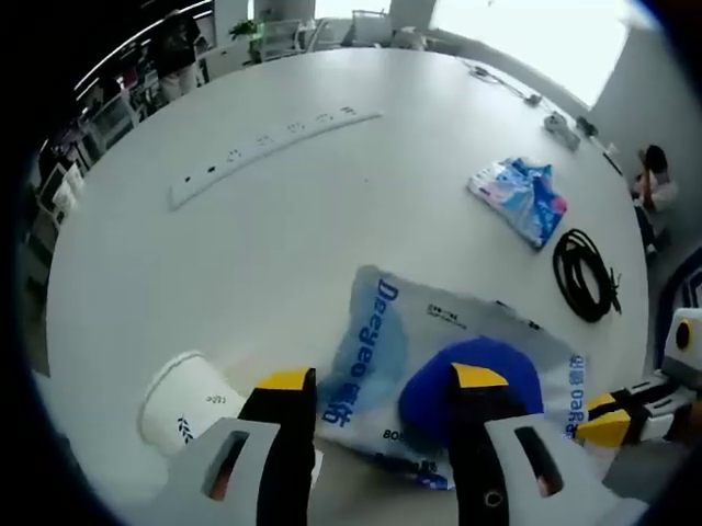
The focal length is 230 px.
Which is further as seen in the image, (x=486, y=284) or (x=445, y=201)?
(x=445, y=201)

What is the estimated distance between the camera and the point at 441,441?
10.8 cm

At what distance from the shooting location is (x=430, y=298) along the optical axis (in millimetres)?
143

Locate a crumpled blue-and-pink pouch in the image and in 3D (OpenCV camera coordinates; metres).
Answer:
(519,197), at (0.147, -0.073, 0.193)

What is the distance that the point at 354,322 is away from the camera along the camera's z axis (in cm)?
11.9

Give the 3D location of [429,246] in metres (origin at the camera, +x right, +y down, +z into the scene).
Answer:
(0.044, -0.019, 0.181)

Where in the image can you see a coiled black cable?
[581, 275]

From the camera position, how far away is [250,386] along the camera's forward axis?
119mm

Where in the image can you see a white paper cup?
(187,400)

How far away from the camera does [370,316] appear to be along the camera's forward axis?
0.125m

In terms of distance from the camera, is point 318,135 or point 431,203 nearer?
point 431,203

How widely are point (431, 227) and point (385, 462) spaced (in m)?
0.179

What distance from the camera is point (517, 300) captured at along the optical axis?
0.168 m

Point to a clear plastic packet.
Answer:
(439, 367)

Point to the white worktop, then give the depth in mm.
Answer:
(252, 241), 166 mm

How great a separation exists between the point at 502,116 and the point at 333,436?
601 mm

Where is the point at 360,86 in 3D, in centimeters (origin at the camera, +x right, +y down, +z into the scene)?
(-2.6, -34.9, 33.9)

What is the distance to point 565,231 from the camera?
223mm

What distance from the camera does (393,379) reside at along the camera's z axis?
4.85 inches

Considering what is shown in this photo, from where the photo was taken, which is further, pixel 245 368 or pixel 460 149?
pixel 460 149

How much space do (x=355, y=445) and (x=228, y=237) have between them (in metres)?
0.178

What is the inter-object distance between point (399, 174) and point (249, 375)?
0.707ft
